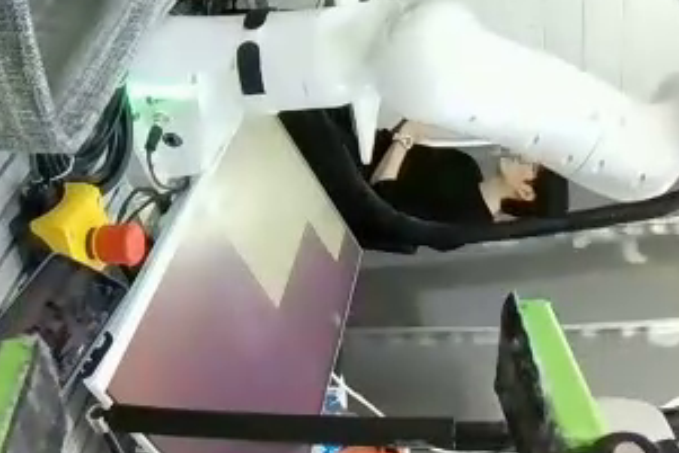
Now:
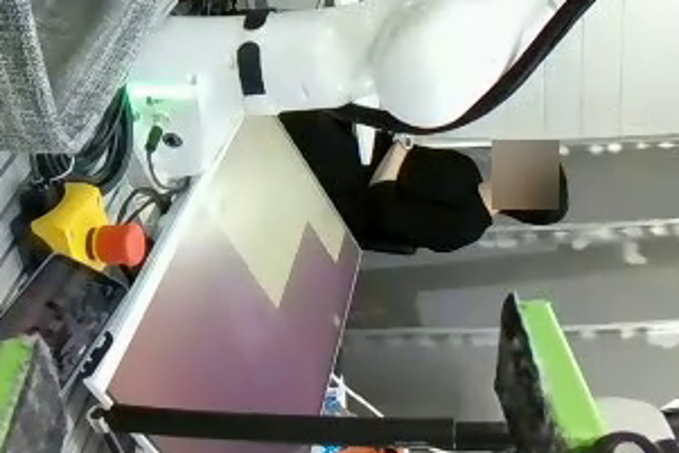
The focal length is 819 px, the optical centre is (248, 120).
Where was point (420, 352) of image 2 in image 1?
[421, 351]
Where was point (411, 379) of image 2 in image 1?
[412, 378]
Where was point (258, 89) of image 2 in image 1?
[257, 88]
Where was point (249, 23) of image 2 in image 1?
[249, 22]
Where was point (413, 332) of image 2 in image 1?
[414, 331]
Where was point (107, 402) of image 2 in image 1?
[106, 402]
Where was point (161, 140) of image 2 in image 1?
[160, 140]
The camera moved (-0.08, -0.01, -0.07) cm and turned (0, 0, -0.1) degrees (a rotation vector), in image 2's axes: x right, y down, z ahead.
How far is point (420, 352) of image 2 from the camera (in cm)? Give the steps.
Match in image 1: (421, 351)
Lens distortion: too large to triangulate
Depth by eye: about 324.5 cm
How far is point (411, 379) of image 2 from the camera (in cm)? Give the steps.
Match in image 1: (412, 378)
Lens distortion: too large to triangulate
Depth by eye: about 313.3 cm
